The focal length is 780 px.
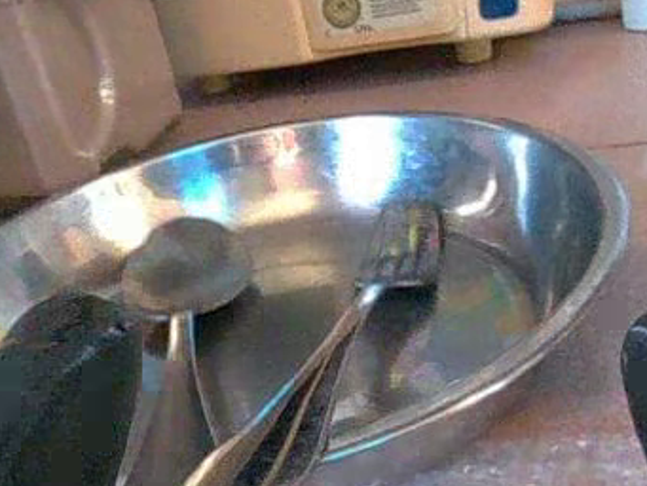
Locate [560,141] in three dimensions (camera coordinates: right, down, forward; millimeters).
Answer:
(64, -27, 205)

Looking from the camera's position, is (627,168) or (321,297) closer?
(321,297)

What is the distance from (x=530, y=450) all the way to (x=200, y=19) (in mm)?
328

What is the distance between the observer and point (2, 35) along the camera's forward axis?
0.975 feet

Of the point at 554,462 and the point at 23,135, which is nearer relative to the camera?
the point at 554,462

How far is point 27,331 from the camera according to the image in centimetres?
8.8

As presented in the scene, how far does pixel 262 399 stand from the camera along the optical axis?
18.2cm

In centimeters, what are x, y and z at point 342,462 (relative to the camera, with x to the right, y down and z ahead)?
(0.3, 3.8, 12.8)

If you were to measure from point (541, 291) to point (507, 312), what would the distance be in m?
0.011

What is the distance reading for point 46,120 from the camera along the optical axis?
1.019 feet

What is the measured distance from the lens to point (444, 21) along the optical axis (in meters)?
0.379

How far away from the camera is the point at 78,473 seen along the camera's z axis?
77 mm

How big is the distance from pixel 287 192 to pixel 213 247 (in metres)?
0.035

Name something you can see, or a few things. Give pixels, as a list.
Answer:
- spoon [156,397]
- fork [327,376]

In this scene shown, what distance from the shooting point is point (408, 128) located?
0.248 meters

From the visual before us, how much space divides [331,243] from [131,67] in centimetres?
16.0

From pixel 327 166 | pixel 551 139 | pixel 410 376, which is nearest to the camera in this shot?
pixel 410 376

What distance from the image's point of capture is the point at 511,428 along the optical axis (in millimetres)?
155
